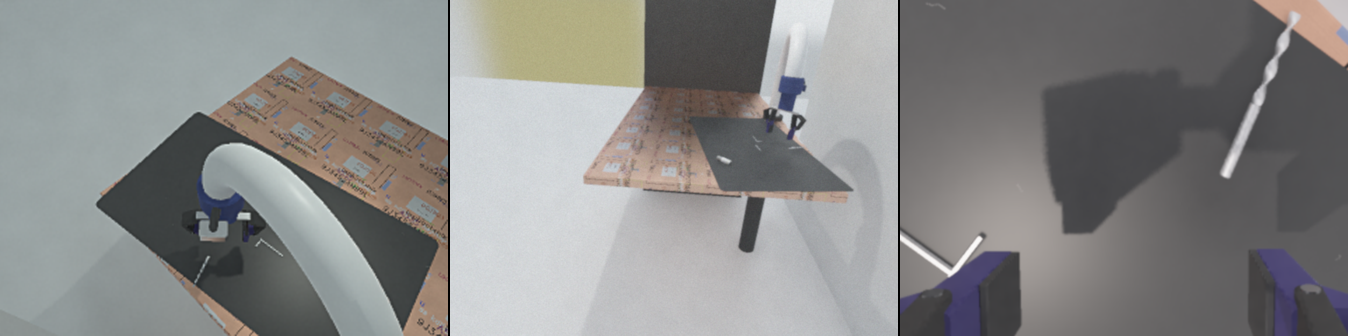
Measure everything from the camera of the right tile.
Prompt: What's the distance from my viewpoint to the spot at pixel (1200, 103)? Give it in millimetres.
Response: 189 mm

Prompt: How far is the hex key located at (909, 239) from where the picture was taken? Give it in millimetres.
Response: 206 mm

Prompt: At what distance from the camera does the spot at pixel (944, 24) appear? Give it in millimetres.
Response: 192 mm

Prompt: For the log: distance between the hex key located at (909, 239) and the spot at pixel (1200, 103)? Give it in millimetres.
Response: 126 mm

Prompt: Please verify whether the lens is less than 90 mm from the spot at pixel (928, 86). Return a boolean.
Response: False

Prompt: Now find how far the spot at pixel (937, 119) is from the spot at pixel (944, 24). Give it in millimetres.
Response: 36 mm

